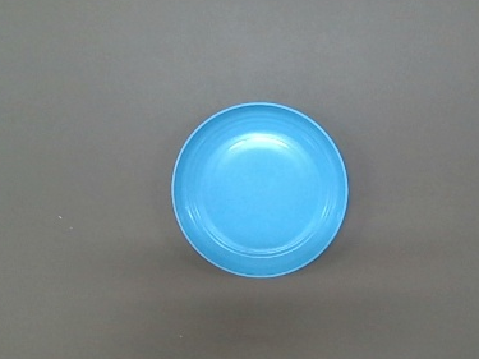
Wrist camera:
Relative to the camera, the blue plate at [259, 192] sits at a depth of 23 inches.
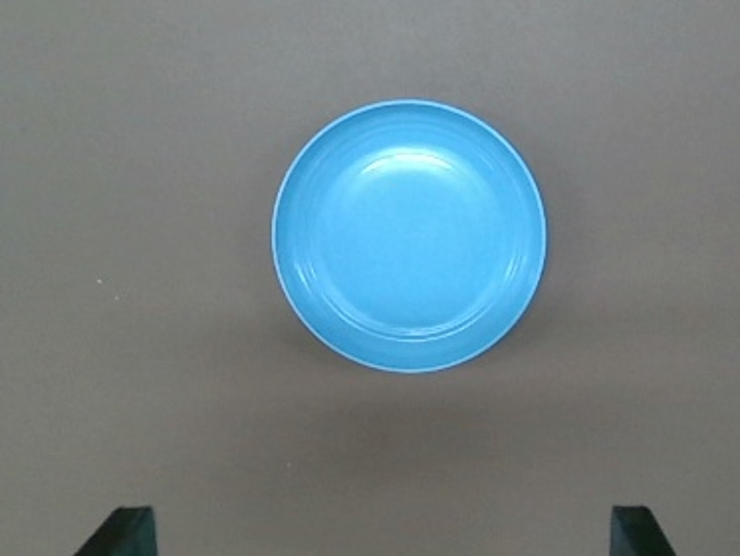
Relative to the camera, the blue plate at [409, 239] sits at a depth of 23 inches.
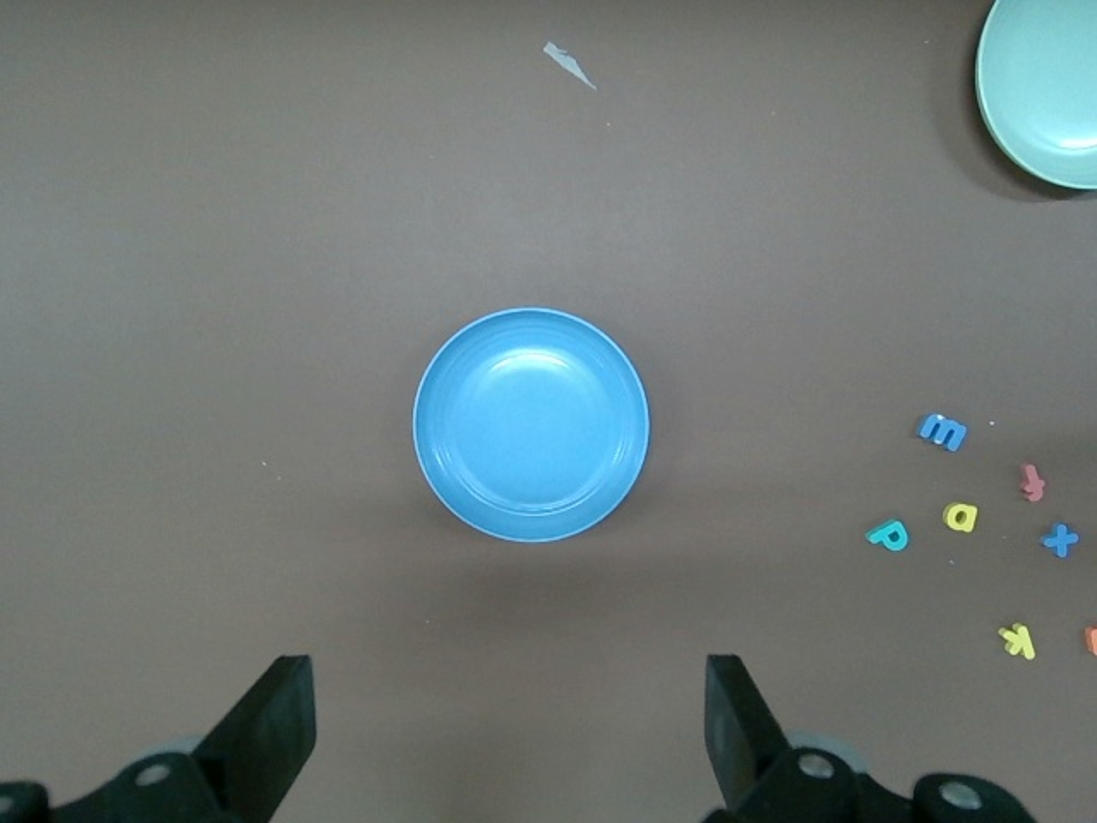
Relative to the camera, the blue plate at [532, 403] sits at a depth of 23 inches.
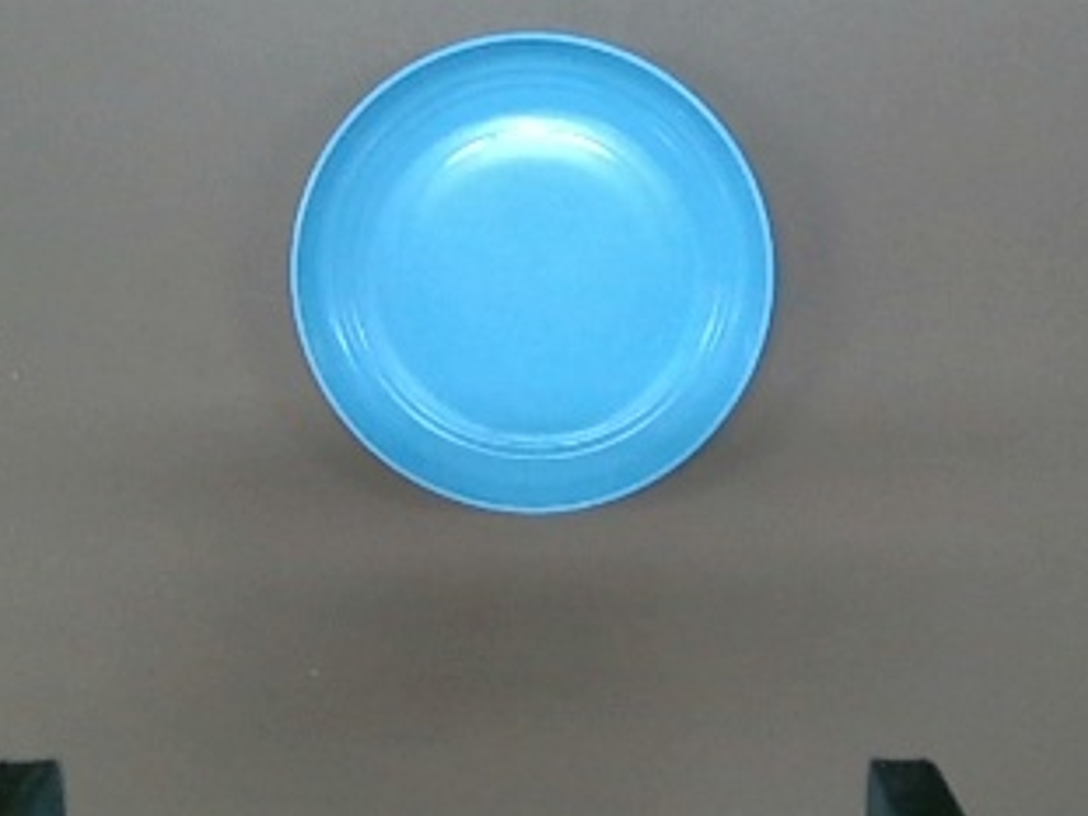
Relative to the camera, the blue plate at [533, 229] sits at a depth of 23 inches.
